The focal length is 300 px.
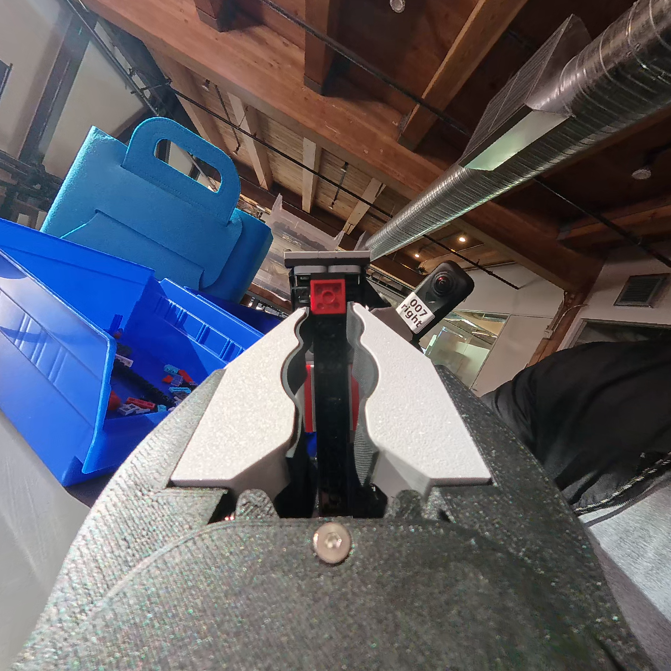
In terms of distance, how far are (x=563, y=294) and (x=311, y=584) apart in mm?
5481

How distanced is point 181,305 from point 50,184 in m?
3.84

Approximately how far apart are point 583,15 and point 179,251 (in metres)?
3.13

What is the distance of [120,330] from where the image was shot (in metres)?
0.43

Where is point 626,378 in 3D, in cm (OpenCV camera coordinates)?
(30.6, 4.6, 32.2)

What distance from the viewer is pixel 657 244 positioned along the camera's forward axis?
11.152 feet

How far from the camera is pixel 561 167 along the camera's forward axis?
8.944 ft

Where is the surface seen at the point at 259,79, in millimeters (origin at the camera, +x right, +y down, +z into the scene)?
(-860, -2873, 3411)

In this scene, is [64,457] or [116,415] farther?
[116,415]

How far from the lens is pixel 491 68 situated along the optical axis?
262.8cm

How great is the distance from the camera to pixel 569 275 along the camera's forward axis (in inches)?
158.94

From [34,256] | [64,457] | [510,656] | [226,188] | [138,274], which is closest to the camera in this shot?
[510,656]

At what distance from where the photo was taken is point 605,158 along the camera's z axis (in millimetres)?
2815

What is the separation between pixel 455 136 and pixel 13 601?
4.44m

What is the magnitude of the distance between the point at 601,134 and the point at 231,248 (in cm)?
215.7

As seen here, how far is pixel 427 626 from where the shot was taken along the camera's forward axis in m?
0.04

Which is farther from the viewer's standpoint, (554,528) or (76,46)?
(76,46)

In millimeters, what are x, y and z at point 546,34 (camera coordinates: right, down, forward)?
(1516, -2171, 2238)

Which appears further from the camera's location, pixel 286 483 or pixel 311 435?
pixel 311 435

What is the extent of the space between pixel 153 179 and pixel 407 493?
610 mm

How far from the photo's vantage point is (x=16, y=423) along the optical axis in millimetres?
198

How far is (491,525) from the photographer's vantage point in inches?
2.20

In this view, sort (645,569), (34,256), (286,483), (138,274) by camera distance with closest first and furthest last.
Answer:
(286,483)
(645,569)
(34,256)
(138,274)
